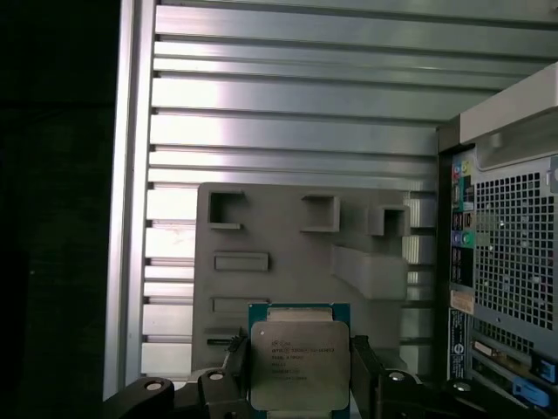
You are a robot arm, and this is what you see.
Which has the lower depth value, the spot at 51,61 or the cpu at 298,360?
cpu at 298,360
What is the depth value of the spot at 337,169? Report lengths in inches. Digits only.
14.7
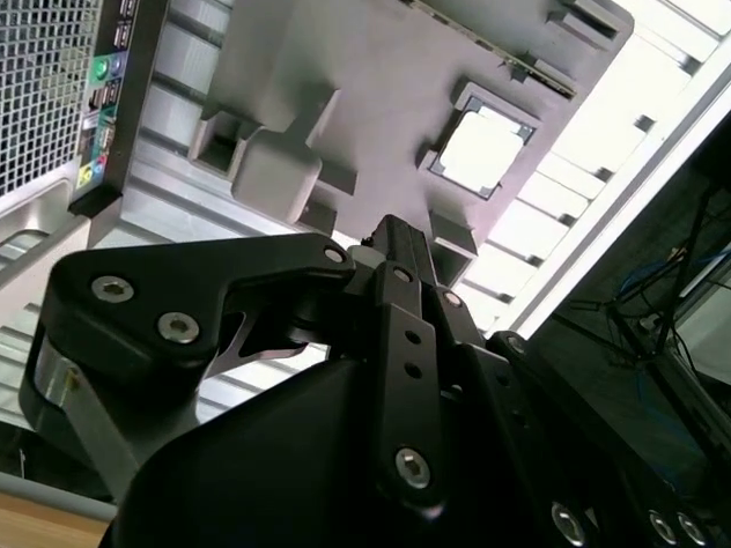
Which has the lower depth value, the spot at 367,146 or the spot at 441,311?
spot at 441,311
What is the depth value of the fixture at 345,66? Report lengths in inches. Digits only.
11.2
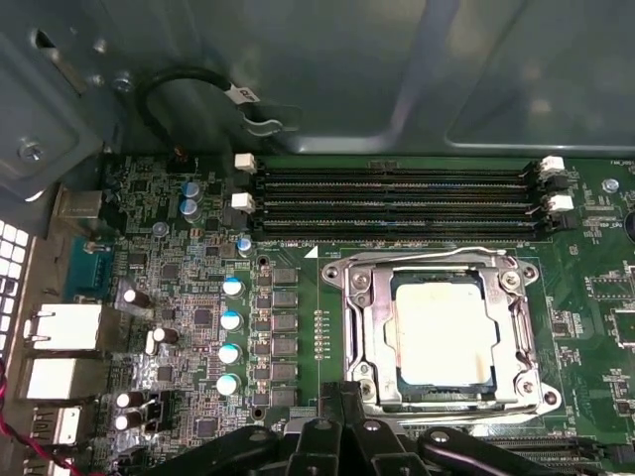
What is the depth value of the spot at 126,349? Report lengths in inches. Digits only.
6.8
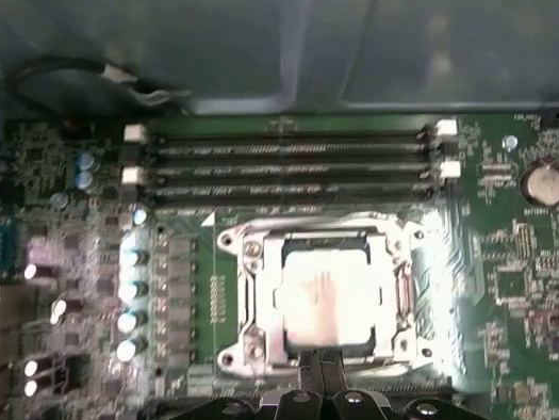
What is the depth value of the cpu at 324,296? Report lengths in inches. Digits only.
7.8
